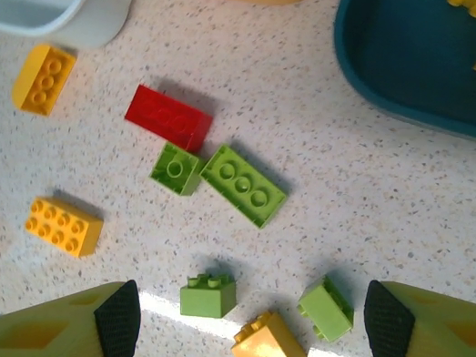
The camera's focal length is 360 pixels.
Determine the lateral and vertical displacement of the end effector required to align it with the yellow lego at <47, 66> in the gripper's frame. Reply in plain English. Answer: Move 18.0 cm to the left and 1.2 cm up to align with the yellow lego at <47, 66>.
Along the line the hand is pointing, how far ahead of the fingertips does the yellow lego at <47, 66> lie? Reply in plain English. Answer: Around 25.5 cm forward.
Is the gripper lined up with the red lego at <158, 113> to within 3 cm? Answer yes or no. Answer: no
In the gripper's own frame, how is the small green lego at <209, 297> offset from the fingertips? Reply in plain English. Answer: Using the gripper's own axes, the move from the fingertips to the small green lego at <209, 297> is 2.7 cm to the left, 11.7 cm down and 11.2 cm forward.
